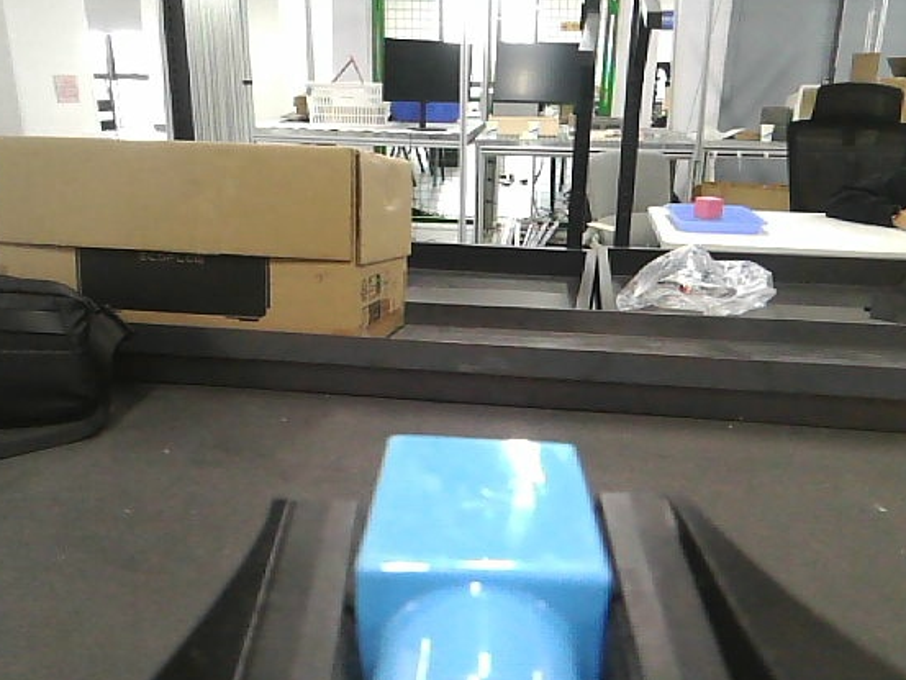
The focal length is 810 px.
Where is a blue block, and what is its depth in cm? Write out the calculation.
Pixel: (484, 566)
Edge pixels: (356, 595), (608, 595)
Span in the image = 608 − 356 = 252 px
True span ≈ 2.8 cm
Depth = focal length × true span ÷ span in the image = 810 × 2.8 ÷ 252 = 9.0 cm
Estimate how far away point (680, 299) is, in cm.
155.4
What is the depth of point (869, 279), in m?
1.739
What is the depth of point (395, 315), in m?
1.129
